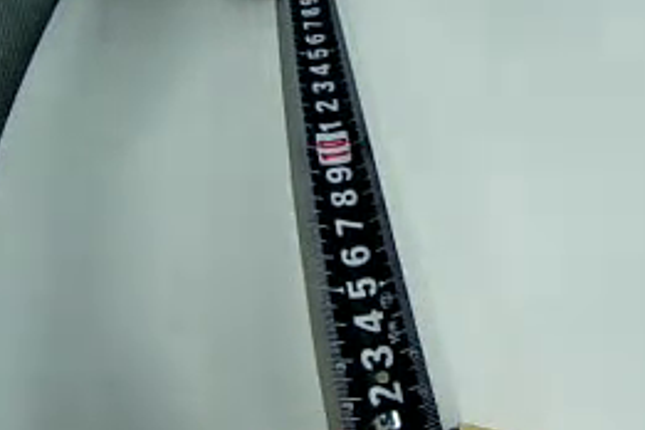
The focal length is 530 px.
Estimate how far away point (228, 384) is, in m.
0.136
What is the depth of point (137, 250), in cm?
16.3
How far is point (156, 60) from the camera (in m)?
0.221
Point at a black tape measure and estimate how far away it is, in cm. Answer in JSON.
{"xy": [369, 347], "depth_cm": 13.5}
